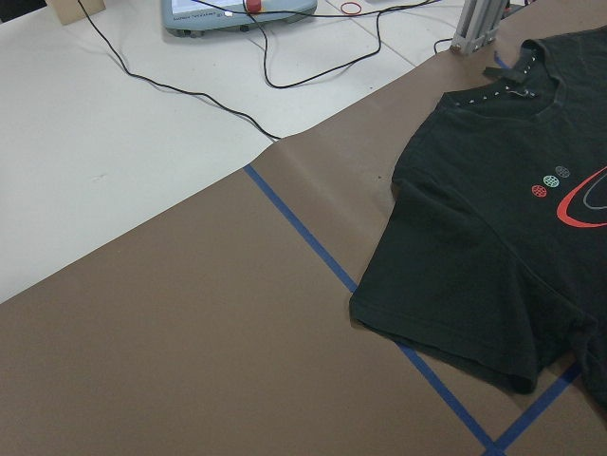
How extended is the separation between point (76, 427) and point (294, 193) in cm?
32.4

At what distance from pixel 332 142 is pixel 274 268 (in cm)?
19.1

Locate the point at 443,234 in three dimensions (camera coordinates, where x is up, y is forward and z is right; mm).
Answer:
(-4, 486, 153)

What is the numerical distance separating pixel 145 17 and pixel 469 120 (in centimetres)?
68.4

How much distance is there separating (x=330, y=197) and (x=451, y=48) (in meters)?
0.321

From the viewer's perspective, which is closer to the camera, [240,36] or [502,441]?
[502,441]

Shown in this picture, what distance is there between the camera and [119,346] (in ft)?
1.432

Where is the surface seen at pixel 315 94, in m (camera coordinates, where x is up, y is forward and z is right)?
(0.236, 0.768, 0.020)

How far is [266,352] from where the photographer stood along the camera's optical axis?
1.414ft

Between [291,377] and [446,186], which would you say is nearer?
[291,377]

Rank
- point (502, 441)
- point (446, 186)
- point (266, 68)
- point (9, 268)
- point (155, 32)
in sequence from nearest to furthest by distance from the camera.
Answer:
point (502, 441)
point (446, 186)
point (9, 268)
point (266, 68)
point (155, 32)

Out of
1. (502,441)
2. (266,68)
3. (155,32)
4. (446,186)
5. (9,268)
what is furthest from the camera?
(155,32)

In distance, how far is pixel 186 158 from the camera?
694 millimetres

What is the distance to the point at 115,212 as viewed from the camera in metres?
0.640

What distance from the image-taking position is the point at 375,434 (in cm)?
39.2

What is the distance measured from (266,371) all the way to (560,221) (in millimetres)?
363

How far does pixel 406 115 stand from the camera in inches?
23.30

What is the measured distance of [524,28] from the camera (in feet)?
2.242

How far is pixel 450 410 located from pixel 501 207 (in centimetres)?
23.7

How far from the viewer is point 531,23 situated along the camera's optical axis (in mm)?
690

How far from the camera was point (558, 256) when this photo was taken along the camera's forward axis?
1.557 feet

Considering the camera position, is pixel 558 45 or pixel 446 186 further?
pixel 558 45

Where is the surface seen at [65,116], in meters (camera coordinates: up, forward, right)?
(0.193, 0.747, -0.404)
